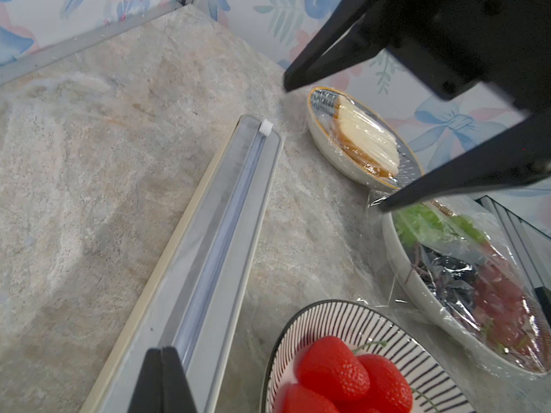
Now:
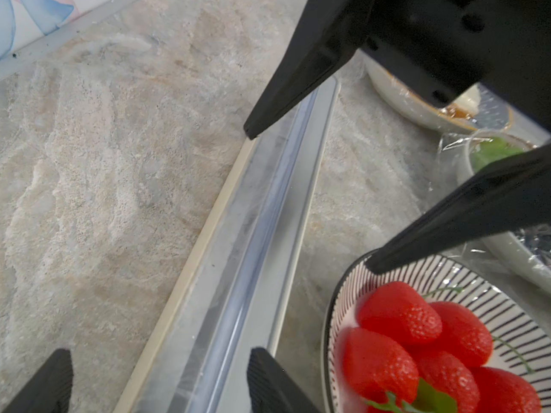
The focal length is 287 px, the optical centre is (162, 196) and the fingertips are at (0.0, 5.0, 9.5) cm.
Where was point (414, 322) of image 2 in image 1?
[345, 379]
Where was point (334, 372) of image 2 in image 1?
out of view
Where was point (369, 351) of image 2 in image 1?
[305, 412]
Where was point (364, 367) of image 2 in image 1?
out of view
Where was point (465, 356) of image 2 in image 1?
[389, 412]
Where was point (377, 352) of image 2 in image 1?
out of view
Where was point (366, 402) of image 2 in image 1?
out of view
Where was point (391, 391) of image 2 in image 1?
out of view
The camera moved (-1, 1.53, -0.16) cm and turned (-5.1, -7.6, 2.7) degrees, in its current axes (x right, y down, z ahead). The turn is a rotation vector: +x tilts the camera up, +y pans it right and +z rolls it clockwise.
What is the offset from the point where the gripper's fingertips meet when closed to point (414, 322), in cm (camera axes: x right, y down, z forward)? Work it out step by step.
In image 1: (345, 379)
Lens distortion: small, but non-square pixels can throw off triangulation
Depth ≈ 18.4 cm
Right of the camera ≈ 16.3 cm
Down from the camera ≈ 7.6 cm
From the fingertips = (right, down, depth) - fingertips = (16.3, 7.6, 18.4) - (0.0, 5.0, 9.5) = (16.3, 2.6, 8.9) cm
Between the fingers? no
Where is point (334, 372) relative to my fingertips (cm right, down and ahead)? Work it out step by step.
In image 1: out of view, so can't triangulate
Depth ≈ 17.9 cm
Right of the camera ≈ 10.8 cm
Down from the camera ≈ 10.3 cm
From the fingertips = (right, down, depth) - fingertips = (10.8, 10.3, 17.9) - (0.0, 5.0, 9.5) = (10.8, 5.3, 8.4) cm
Between the fingers? no
